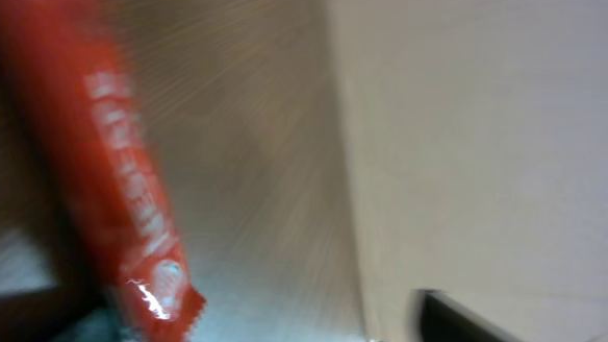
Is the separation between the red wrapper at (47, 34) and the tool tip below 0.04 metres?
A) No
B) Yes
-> A
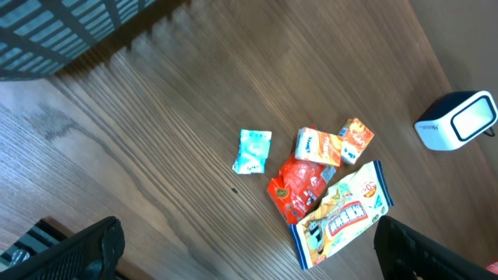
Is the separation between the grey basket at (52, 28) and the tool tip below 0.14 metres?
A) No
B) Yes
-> A
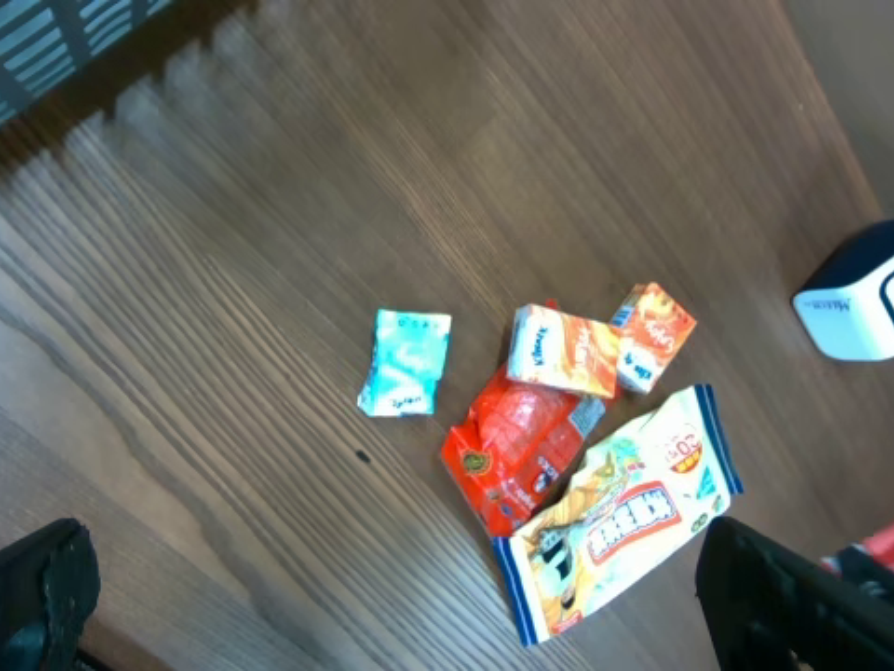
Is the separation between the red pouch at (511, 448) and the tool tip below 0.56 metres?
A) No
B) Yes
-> B
